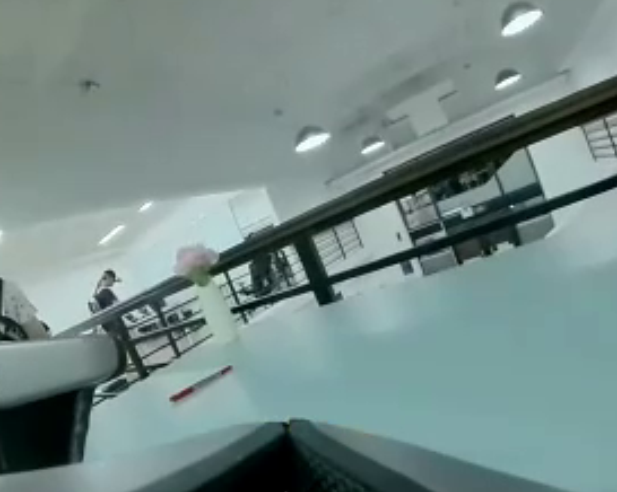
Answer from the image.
For this image, determine the depth of the point at (261, 280). Give it in metres.
Answer:
6.11 m
The point at (249, 30) vs the point at (360, 23): is the first one nearer the camera? Write 1 for yes and 0 for no.
Answer:
1
Which object, the point at (150, 190) or the point at (3, 145), has more distance to the camera?
Answer:
the point at (150, 190)
Where along the depth axis is the point at (129, 77), counting from the camera, in metres?
Answer:
3.34 m
Tell me how far into the scene the point at (107, 100) sits, measured from the camera. Give it in metres.
Answer:
3.40 m
Please compute the straight-line distance between the point at (107, 100) and the point at (261, 280). Give it in metres.
Answer:
3.84 m
